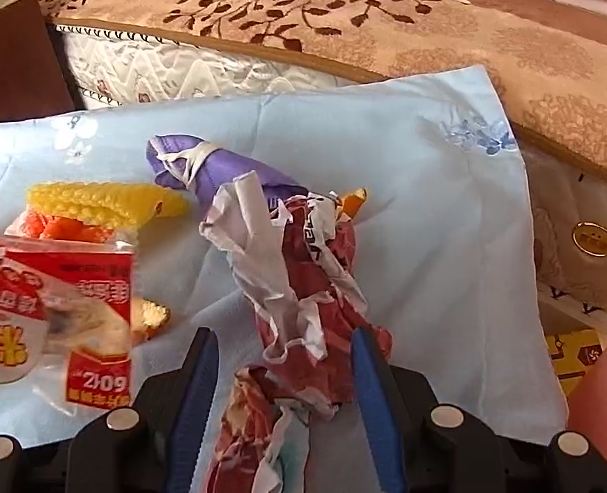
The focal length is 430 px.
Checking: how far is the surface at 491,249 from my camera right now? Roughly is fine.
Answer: 8 inches
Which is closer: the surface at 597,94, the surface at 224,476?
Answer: the surface at 224,476
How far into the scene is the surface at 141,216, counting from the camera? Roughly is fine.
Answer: 7 inches
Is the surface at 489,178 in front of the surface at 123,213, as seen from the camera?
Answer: no
